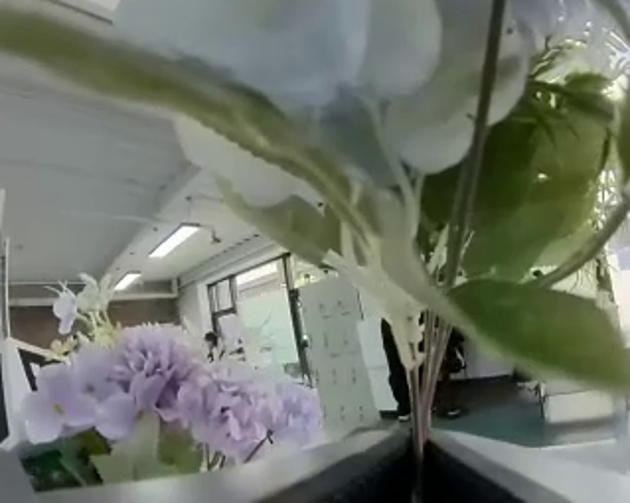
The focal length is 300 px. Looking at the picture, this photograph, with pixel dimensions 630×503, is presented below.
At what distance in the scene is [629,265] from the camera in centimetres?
205.4

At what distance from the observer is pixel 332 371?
3.62 m

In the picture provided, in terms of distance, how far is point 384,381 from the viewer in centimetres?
304.7

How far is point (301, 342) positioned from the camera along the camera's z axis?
4.97 m

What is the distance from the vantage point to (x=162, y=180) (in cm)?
320.5

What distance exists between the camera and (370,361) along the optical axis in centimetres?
317.9
